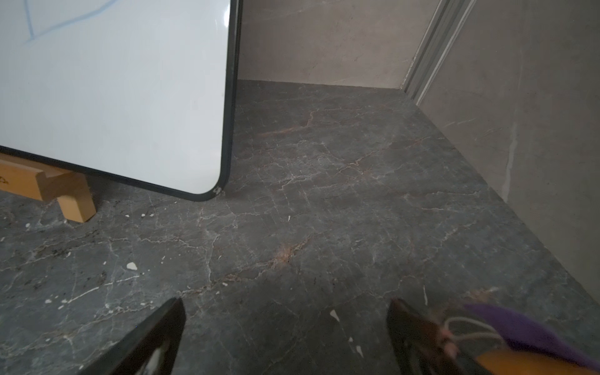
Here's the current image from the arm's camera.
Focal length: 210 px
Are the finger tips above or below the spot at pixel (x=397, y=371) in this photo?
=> above
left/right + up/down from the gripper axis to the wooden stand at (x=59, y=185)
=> 16.9 centimetres left; 2.1 centimetres up
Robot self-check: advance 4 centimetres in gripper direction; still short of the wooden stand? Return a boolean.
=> true
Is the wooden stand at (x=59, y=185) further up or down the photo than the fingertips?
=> up
